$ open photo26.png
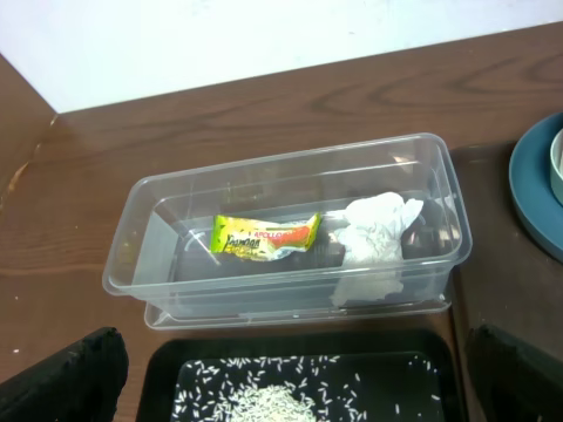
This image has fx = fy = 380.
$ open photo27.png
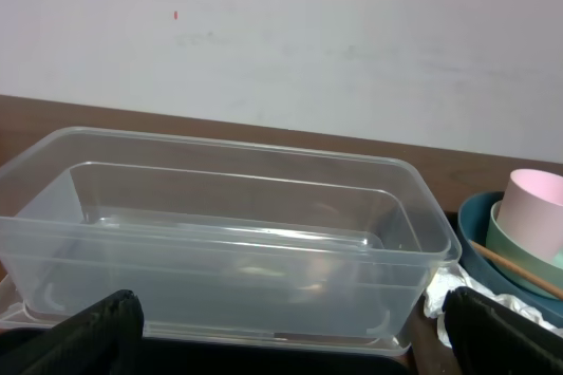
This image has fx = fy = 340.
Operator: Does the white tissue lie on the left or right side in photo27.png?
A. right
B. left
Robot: A.
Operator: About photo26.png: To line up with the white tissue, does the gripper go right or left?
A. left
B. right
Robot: B.
